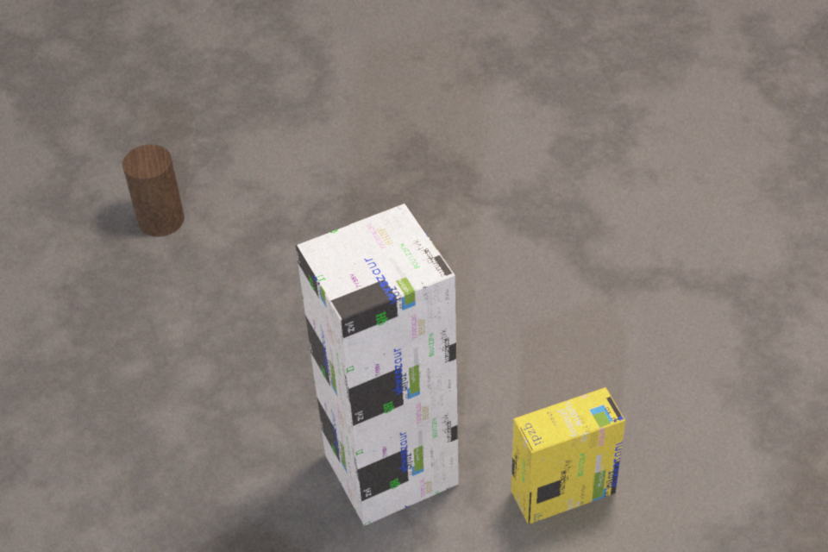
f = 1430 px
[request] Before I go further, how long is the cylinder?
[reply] Probably 7.6 cm.
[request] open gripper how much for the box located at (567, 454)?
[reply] Close to 8.2 cm.
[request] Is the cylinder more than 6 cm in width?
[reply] No
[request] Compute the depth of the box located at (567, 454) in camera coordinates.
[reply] 92.8 cm, roughly.
